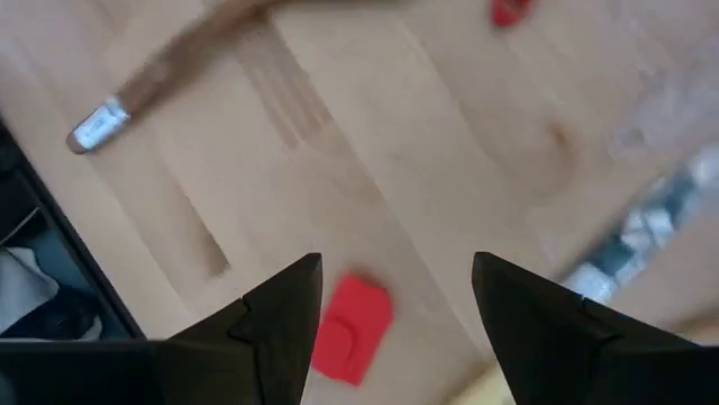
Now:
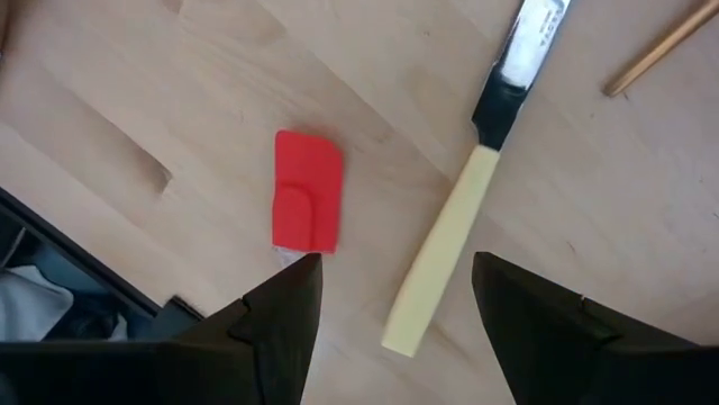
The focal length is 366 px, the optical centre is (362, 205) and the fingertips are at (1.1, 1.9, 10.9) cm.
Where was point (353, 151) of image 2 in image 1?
[403, 308]
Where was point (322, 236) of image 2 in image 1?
[351, 370]
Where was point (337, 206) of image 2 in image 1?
[374, 350]
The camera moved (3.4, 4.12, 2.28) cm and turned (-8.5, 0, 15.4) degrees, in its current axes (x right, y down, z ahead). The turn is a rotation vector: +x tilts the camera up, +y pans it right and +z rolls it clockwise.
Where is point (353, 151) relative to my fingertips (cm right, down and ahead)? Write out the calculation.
Same point in image 1: (403, 308)
Lens distortion: small
Without the rotation = (403, 308) rotated by (8.5, 0, -15.4) degrees = (420, 238)
Shift in y = 238 - 151 = 87 px
Pixels from centre = 238 - 205 = 33 px
Depth = (focal length * move down - pixels from centre * move ahead) / shift = (366 * 4.12 - 33 * 2.28) / 87 = (1507.92 - 75.24) / 87 = 1432.68 / 87 = 16.5 cm
Right of the camera = (x - centre x) * depth / focal length = (353 - 362) * 16.5 / 366 = -0.4 cm
Down from the camera = (y - centre y) * depth / focal length = (151 - 205) * 16.5 / 366 = -2.4 cm
From the fingertips = (right, down, depth) - fingertips = (-0.4, -2.4, 16.5) - (1.1, 1.9, 10.9) = (-1.5, -4.3, 5.6) cm
Between the fingers? no
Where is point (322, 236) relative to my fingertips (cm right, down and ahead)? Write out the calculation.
Same point in image 1: (351, 370)
Lens distortion: small
Without the rotation = (351, 370) rotated by (8.5, 0, -15.4) degrees = (386, 306)
Shift in y = 306 - 236 = 70 px
Pixels from centre = 306 - 205 = 101 px
Depth = (focal length * move down - pixels from centre * move ahead) / shift = (366 * 4.12 - 101 * 2.28) / 70 = (1507.92 - 230.28) / 70 = 1277.64 / 70 = 18.3 cm
Right of the camera = (x - centre x) * depth / focal length = (322 - 362) * 18.3 / 366 = -2.0 cm
Down from the camera = (y - centre y) * depth / focal length = (236 - 205) * 18.3 / 366 = 1.6 cm
From the fingertips = (right, down, depth) - fingertips = (-2.0, 1.6, 18.3) - (1.1, 1.9, 10.9) = (-3.1, -0.3, 7.4) cm
Between the fingers? no
